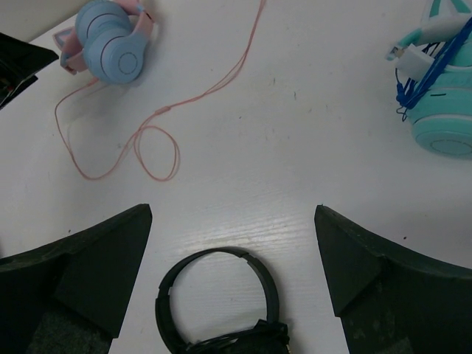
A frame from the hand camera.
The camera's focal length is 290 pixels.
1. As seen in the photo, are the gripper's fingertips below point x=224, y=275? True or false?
false
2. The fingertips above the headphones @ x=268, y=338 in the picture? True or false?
true
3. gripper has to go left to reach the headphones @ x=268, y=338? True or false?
false
